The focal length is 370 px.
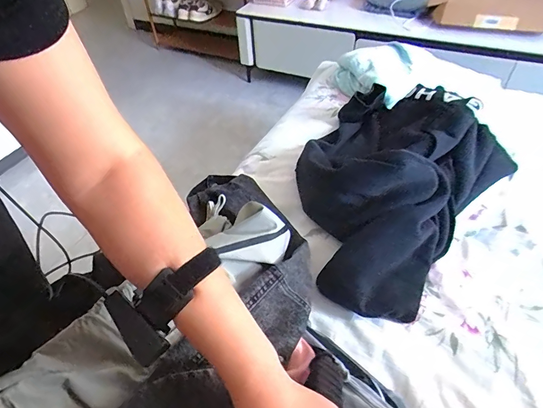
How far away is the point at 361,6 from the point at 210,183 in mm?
1414

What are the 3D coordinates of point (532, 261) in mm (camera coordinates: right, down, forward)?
(456, 101, 687)

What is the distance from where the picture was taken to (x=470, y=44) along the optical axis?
4.865 ft

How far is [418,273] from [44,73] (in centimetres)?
59.2

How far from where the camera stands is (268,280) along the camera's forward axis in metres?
0.486

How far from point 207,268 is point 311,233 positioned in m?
0.431

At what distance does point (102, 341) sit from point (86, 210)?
7.12 inches

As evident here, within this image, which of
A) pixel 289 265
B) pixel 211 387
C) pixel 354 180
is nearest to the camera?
pixel 211 387

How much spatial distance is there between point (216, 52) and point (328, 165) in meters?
1.638

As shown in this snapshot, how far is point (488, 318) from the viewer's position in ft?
2.013

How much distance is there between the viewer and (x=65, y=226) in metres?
0.676

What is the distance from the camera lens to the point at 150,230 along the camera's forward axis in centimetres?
30.7

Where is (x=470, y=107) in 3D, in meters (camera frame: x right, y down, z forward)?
(0.413, -0.202, 0.806)

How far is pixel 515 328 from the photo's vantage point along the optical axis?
0.603 m

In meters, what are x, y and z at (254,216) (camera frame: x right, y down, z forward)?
(-0.026, 0.017, 0.520)

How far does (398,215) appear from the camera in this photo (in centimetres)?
64.0

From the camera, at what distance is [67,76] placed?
24.1cm

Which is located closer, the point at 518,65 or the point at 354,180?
the point at 354,180

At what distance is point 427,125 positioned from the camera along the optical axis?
2.655ft

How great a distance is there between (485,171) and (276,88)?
1285 mm

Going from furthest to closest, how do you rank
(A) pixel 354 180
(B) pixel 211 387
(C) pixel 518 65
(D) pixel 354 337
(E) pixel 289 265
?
(C) pixel 518 65
(A) pixel 354 180
(D) pixel 354 337
(E) pixel 289 265
(B) pixel 211 387

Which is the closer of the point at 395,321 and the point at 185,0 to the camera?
the point at 395,321
